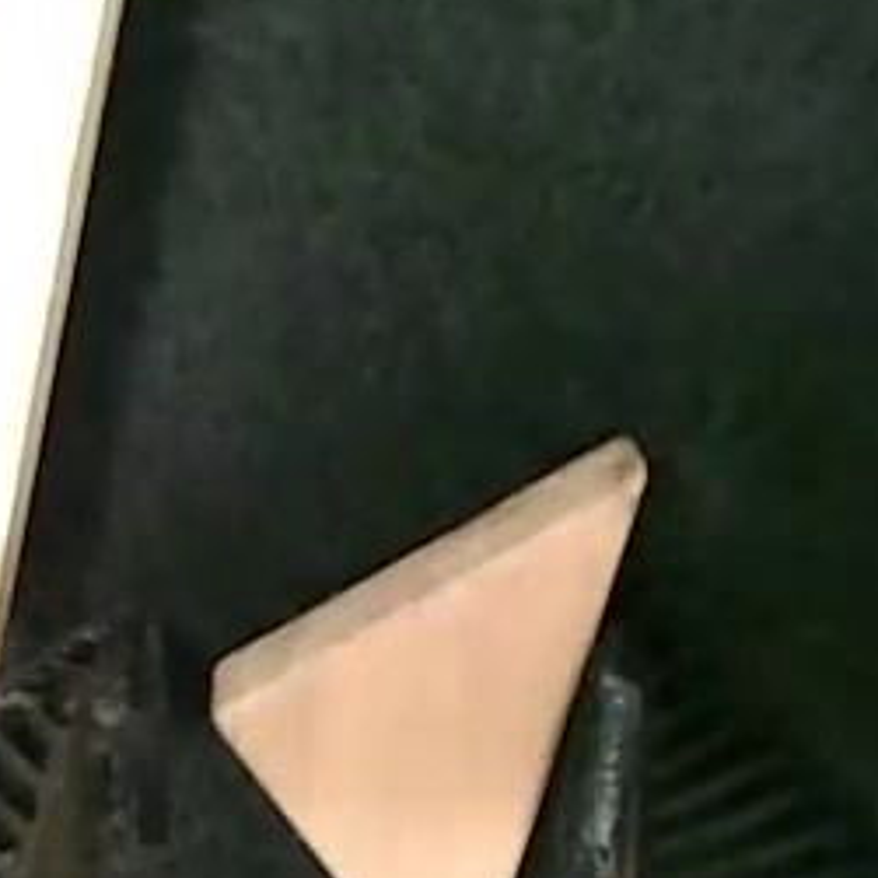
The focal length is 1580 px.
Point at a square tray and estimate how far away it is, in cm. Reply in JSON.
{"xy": [5, 166], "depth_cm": 9.3}
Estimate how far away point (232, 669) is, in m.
0.116
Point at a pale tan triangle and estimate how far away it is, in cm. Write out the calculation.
Position in the image: (449, 708)
Endpoints: (251, 640), (557, 741)
Apparent span = sqrt((557 - 251)^2 + (741 - 640)^2) = 322 px
Actual span ≈ 2.3 cm
Distance = focal length * actual span / apparent span = 1580 * 2.3 / 322 = 11.3 cm
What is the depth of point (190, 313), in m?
0.104
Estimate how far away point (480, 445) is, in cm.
10.8
